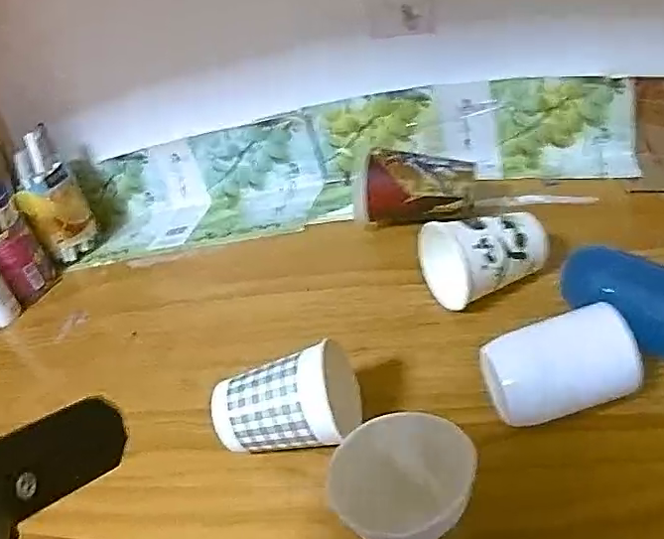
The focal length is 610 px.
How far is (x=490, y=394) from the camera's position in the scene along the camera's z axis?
0.382 meters

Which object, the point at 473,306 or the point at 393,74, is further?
the point at 393,74

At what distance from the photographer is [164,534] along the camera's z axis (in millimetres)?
367

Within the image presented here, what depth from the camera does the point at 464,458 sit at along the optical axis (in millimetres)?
264

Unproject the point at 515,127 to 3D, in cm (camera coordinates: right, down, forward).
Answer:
(19.7, -16.3, 64.2)

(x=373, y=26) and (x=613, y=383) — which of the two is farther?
(x=373, y=26)

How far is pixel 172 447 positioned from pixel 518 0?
1.727ft

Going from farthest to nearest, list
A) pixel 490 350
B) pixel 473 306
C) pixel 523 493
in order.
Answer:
pixel 473 306, pixel 490 350, pixel 523 493

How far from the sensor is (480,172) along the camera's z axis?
2.181 feet

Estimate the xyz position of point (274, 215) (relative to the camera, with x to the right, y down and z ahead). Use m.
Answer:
(-0.066, -0.063, 0.703)

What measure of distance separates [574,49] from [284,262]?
374 millimetres

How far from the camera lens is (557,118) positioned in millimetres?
622

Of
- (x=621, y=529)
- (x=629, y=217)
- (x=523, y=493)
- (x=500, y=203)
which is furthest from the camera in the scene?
(x=500, y=203)

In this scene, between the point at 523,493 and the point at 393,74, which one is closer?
the point at 523,493

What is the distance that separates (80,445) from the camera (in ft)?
0.409

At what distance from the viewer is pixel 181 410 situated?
0.467m

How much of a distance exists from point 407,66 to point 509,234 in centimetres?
26.5

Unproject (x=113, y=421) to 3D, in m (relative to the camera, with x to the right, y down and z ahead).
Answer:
(-0.052, 0.034, 0.135)

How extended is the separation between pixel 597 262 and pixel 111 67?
593 millimetres

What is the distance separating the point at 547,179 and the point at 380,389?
33.5 centimetres

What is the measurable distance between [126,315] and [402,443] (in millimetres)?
418

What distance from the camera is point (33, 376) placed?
574 mm

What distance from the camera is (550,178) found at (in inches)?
24.64
